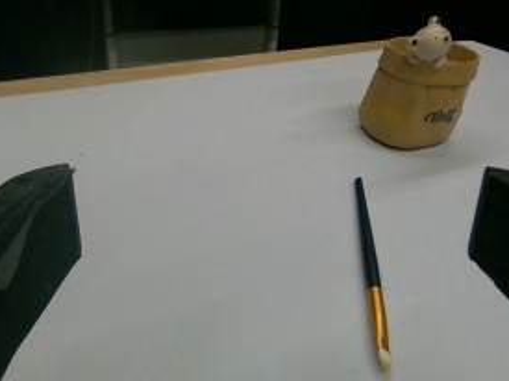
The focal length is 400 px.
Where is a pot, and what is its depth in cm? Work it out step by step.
Location: (419, 97)
Edges: (374, 74), (462, 110)
Apparent span = √((462 − 374)² + (110 − 74)²) = 95 px
Actual span ≈ 7.8 cm
Depth = focal length × actual span ÷ apparent span = 400 × 7.8 ÷ 95 = 32.8 cm
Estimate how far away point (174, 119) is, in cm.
37.1
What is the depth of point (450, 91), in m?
0.317
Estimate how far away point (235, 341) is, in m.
0.186
